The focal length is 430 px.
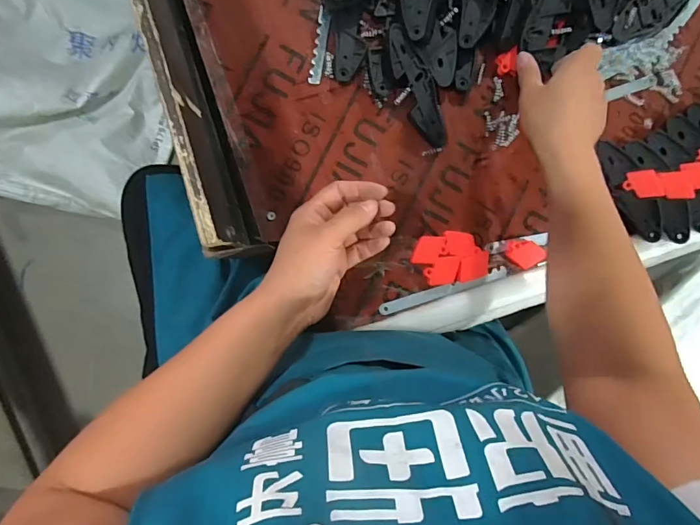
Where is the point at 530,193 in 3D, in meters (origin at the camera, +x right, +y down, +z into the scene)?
(0.204, -0.078, 0.476)

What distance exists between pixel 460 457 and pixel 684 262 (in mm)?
788

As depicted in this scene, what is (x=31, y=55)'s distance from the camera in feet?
3.42

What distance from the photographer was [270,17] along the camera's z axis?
455 millimetres

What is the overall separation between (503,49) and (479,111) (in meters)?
0.07

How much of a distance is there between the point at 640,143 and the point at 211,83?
481 mm

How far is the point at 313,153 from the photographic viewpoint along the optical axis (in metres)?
0.46

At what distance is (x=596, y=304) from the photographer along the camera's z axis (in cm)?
34.6

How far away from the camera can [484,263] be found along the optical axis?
0.46m

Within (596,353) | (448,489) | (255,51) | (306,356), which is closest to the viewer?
(448,489)

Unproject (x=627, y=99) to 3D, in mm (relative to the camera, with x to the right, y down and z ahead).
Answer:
(323, -189, 489)

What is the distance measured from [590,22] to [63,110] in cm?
108.8

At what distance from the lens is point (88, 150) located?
106.5 cm

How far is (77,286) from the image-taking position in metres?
1.20

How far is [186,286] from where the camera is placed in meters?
0.48

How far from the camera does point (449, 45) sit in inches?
17.80

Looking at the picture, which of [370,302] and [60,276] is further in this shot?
[60,276]

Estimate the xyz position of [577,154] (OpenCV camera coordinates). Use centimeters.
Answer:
(20.3, -9.6, 37.5)

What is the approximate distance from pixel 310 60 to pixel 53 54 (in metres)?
0.93

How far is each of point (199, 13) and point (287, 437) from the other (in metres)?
0.43

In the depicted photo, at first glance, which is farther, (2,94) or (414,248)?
(2,94)

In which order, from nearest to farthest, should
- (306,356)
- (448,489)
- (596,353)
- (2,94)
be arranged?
(448,489) < (596,353) < (306,356) < (2,94)
